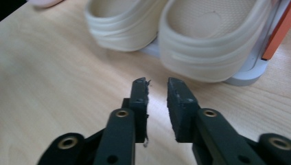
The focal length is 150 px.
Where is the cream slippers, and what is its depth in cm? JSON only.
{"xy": [178, 38], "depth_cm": 11.5}
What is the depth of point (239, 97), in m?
0.15
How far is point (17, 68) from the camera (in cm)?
25.1
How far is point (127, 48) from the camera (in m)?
0.18
